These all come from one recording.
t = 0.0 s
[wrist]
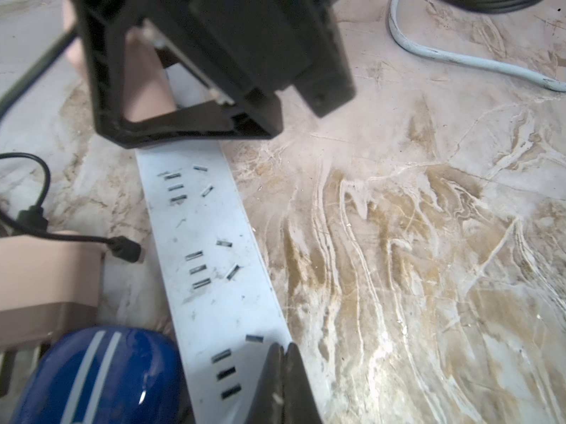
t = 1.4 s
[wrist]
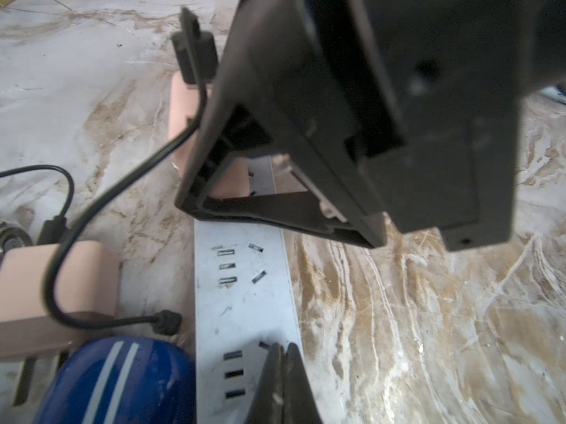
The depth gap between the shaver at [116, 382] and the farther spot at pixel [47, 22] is 0.13 m.
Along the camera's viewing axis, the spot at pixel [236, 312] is 0.10 m out.
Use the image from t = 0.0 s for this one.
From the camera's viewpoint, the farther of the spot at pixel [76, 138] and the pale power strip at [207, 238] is the spot at pixel [76, 138].
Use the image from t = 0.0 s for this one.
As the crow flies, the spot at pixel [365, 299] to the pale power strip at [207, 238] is 0.09 m.
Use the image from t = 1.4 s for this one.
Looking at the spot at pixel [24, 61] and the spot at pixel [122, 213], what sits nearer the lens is the spot at pixel [122, 213].
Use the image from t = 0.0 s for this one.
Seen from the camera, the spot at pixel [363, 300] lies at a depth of 0.14 m.
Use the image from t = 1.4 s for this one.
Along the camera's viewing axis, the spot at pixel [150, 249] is 0.14 m out.
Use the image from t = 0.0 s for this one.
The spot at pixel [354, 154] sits 0.18 m from the camera.
